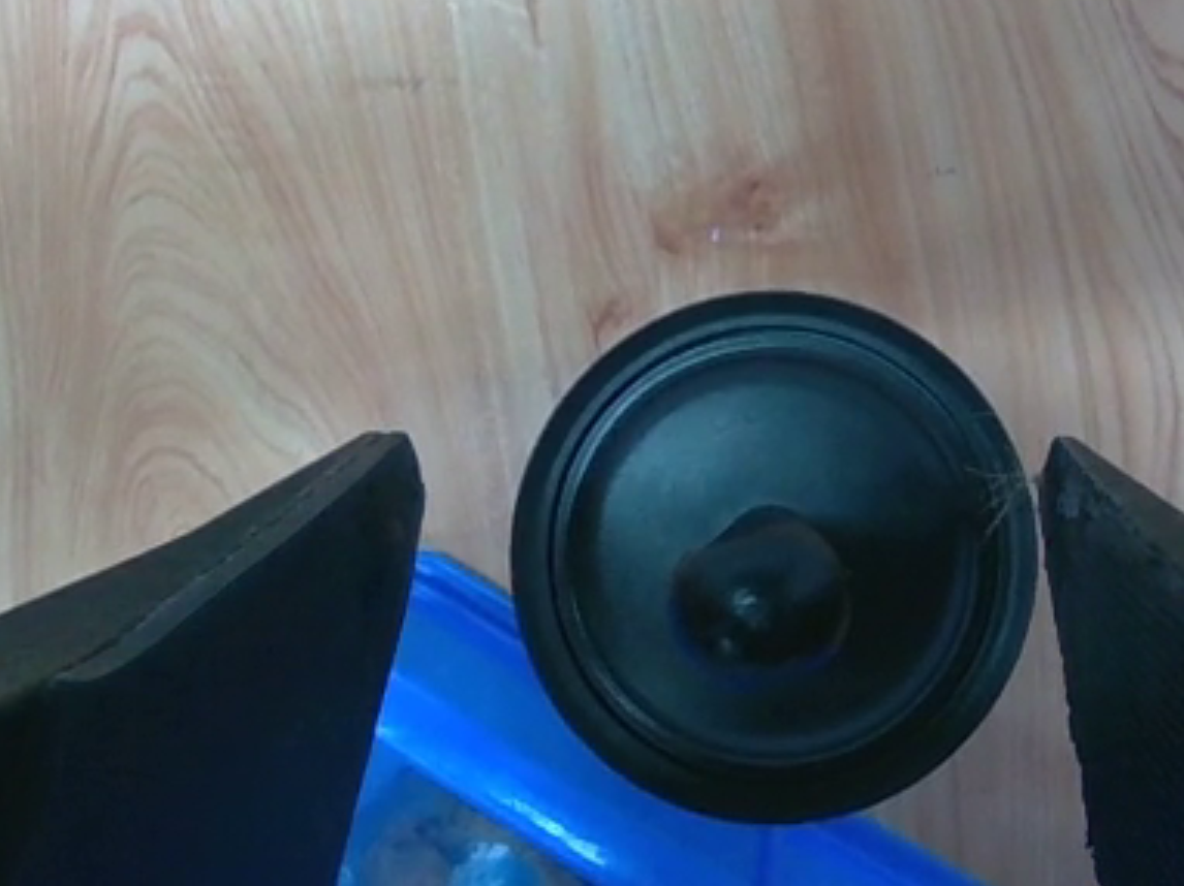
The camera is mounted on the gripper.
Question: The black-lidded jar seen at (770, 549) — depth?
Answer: 12.3 cm.

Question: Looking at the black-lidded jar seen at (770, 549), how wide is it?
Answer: 6.0 cm or so.

